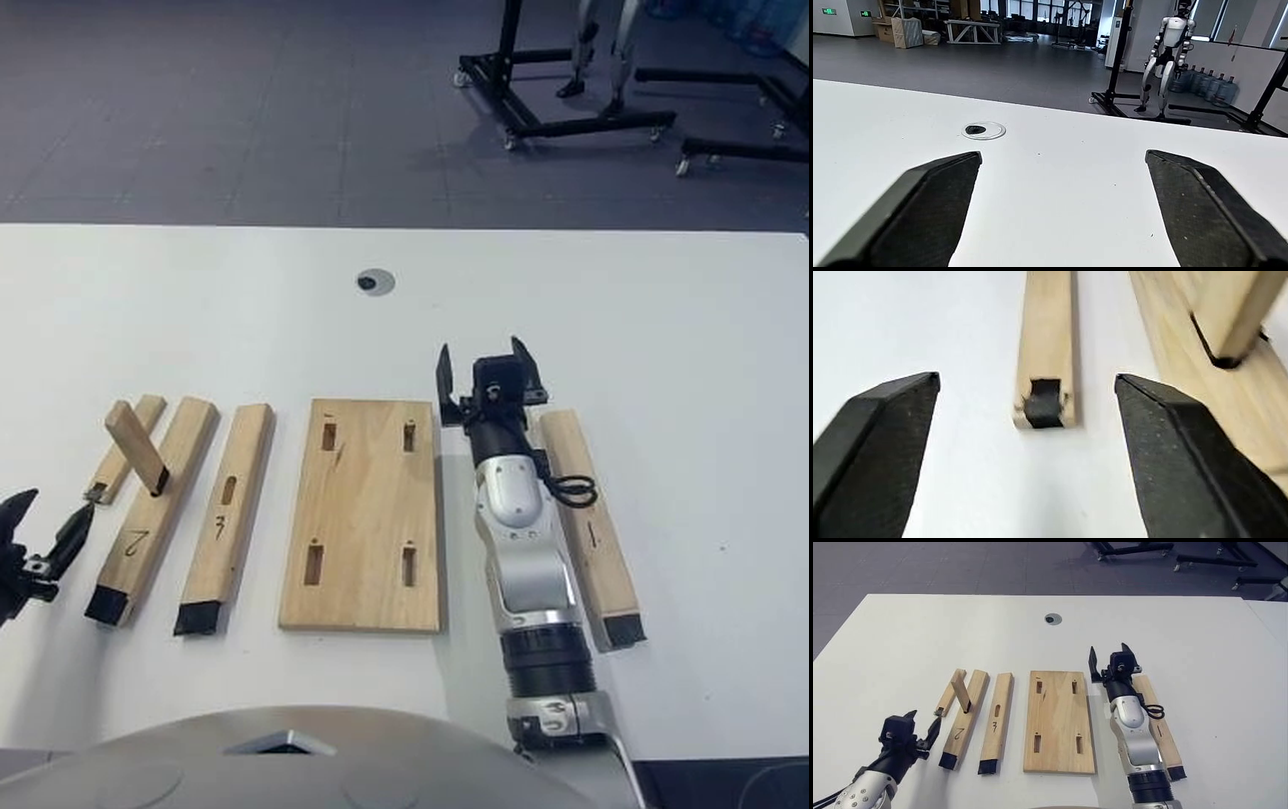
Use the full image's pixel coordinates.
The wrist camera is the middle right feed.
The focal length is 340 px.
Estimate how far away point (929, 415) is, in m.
0.093
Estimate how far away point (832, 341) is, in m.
0.206
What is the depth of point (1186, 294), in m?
0.147
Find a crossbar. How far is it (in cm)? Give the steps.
Location: (1047, 324)
Endpoints: (1021, 328), (1075, 328)
Apparent size = 1075 - 1021 = 54 px
Actual size ~ 2.6 cm
Depth = focal length * actual size / apparent size = 340 * 2.6 / 54 = 16.4 cm
